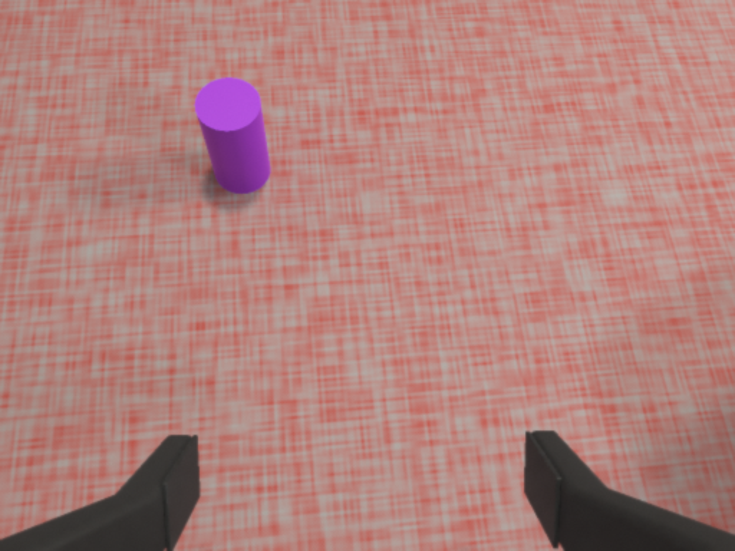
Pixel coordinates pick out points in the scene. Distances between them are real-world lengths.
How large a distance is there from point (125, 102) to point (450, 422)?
20.0cm

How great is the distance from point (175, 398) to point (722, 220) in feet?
0.80

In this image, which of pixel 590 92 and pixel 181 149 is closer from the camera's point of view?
pixel 181 149

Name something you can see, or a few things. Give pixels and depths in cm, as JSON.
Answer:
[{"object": "cylinder", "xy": [234, 134], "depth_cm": 23.9}]

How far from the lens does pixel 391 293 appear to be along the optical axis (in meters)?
0.26

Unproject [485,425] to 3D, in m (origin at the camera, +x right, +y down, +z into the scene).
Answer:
(0.045, 0.057, 0.246)

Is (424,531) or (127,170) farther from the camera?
(127,170)

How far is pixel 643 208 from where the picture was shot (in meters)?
0.29

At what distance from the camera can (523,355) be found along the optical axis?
10.14 inches

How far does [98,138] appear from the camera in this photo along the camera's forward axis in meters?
0.28

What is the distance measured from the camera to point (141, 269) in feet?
0.86

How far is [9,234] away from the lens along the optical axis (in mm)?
265

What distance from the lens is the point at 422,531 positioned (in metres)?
0.23

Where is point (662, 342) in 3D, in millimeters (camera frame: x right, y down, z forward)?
(120, 27, 263)

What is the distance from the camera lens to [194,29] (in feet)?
1.02

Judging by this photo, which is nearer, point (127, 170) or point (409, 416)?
point (409, 416)

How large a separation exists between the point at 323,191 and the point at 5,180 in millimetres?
135

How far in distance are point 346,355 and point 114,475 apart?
9.4 centimetres
